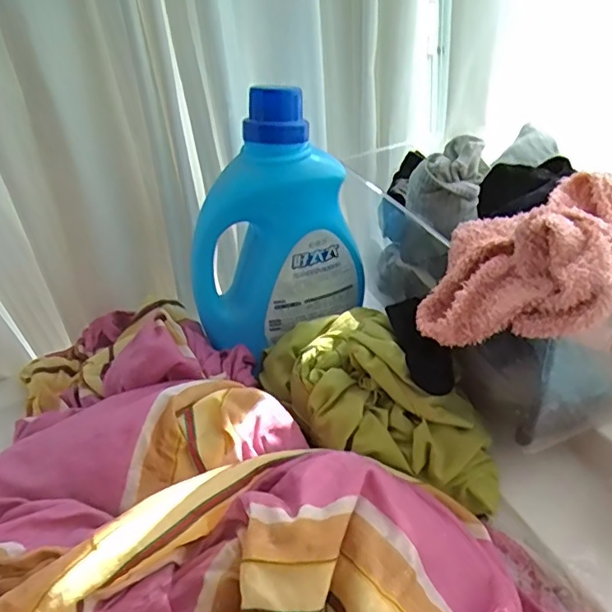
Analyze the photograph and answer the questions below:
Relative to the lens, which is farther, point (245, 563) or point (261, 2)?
point (261, 2)

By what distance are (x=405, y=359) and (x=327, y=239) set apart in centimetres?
15.6

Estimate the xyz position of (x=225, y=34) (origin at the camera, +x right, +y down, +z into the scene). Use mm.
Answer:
(-77, -261, 551)

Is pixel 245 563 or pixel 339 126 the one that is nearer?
pixel 245 563

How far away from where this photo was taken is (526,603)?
0.40 metres

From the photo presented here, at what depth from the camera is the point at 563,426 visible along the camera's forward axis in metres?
0.45

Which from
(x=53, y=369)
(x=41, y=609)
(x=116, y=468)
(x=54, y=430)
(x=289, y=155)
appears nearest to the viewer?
(x=41, y=609)

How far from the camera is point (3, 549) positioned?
0.36m

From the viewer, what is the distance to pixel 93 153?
0.70m

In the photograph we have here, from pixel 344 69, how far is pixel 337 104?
0.137ft

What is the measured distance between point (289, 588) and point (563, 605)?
21.8 centimetres

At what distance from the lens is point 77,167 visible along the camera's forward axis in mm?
721

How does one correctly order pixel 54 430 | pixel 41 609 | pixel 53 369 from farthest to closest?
pixel 53 369
pixel 54 430
pixel 41 609

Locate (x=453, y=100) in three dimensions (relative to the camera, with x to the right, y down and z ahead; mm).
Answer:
(166, -230, 641)

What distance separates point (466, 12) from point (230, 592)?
21.98 inches

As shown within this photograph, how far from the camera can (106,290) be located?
1114 millimetres

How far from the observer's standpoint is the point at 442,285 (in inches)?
15.79

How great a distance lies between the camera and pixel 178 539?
13.69 inches

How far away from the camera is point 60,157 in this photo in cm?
66.3

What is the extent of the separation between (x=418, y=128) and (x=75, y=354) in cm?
48.8

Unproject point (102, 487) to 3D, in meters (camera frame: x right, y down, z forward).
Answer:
(-0.147, 0.131, 0.414)

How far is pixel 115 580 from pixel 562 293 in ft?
1.01

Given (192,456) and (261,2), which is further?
(261,2)
